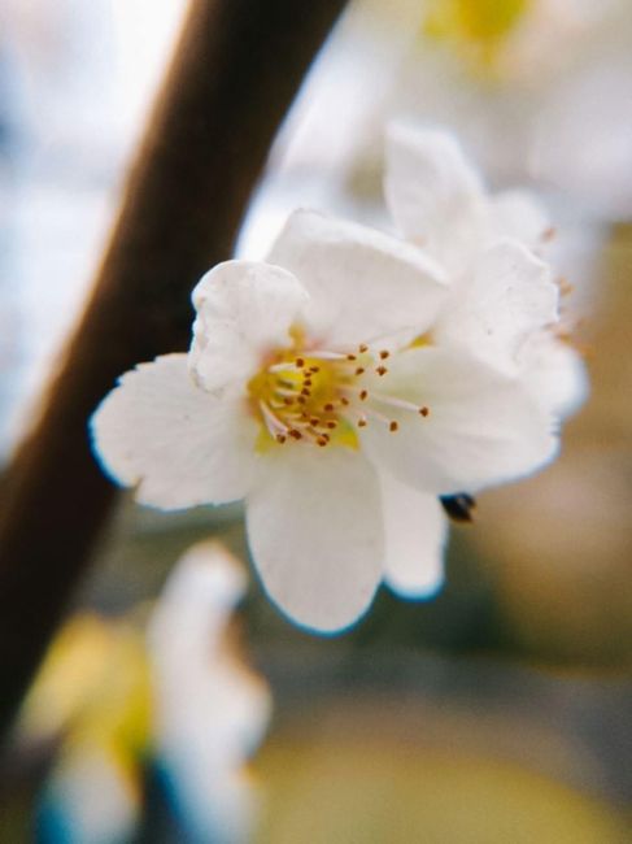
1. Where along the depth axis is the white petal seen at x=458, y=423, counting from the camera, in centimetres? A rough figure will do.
About 8 centimetres
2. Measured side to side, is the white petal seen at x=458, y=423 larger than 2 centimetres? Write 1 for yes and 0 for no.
0
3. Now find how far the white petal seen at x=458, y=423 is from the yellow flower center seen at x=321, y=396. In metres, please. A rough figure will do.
About 0.01 metres
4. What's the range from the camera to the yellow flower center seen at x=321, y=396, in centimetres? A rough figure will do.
About 8 centimetres
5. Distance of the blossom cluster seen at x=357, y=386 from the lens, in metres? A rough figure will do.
About 0.08 metres
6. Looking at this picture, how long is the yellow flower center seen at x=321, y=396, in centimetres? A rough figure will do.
About 1 centimetre
